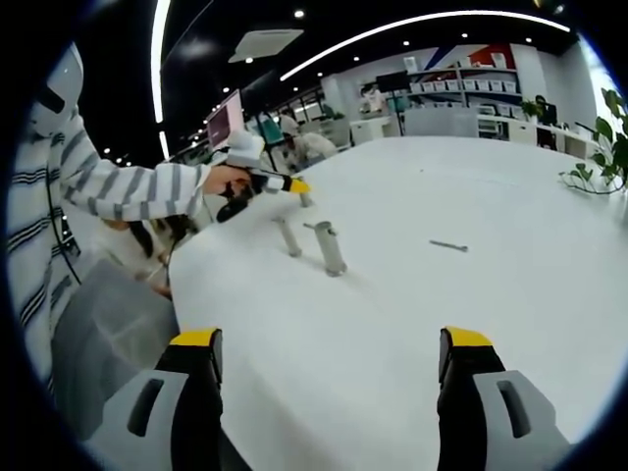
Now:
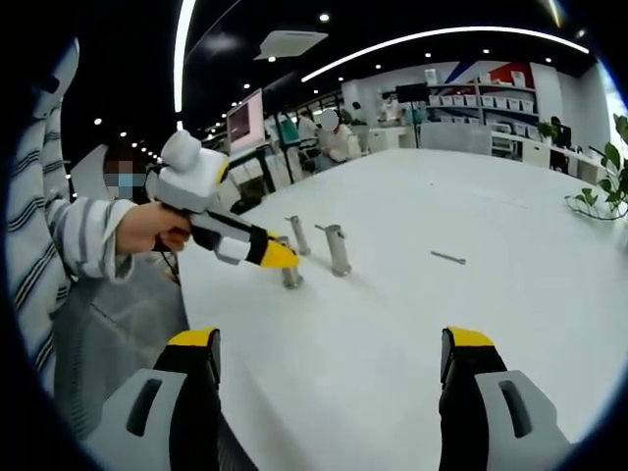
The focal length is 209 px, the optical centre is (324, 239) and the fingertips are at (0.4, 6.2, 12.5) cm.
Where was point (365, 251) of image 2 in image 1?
[359, 247]
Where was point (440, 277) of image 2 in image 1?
[440, 267]
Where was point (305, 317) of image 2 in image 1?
[303, 318]
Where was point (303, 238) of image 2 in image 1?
[293, 239]
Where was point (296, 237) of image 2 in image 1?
[285, 239]
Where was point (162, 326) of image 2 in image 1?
[157, 342]
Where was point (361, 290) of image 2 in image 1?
[358, 288]
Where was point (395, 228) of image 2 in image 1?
[388, 219]
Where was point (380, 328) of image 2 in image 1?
[381, 328]
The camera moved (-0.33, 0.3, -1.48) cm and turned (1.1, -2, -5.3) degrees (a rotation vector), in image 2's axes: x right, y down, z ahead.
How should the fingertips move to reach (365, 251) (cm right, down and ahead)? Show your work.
In image 1: (359, 247)
Lens distortion: small
Corrected for the turn = (359, 247) rotated by (-1.1, 2, 5.3) degrees = (365, 255)
Shift in y = 255 - 251 = 4 px, too small to triangulate
Depth ≈ 30.0 cm
Right of the camera = (x - centre x) · depth / focal length = (365 - 324) · 30.0 / 209 = 5.9 cm
Down from the camera = (y - centre y) · depth / focal length = (251 - 239) · 30.0 / 209 = 1.7 cm
Offset = (right, down, depth) - fingertips = (5.9, 1.7, 30.0) - (0.4, 6.2, 12.5) = (5.5, -4.5, 17.5) cm
Would the fingertips close on that exact spot? no
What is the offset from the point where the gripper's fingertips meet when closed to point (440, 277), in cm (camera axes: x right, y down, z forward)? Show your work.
In image 1: (440, 267)
Lens distortion: too large to triangulate
Depth ≈ 21.8 cm
Right of the camera ≈ 13.8 cm
Down from the camera ≈ 4.5 cm
Offset = (right, down, depth) - fingertips = (13.8, 4.5, 21.8) - (0.4, 6.2, 12.5) = (13.4, -1.7, 9.3) cm
Would the fingertips close on that exact spot? no
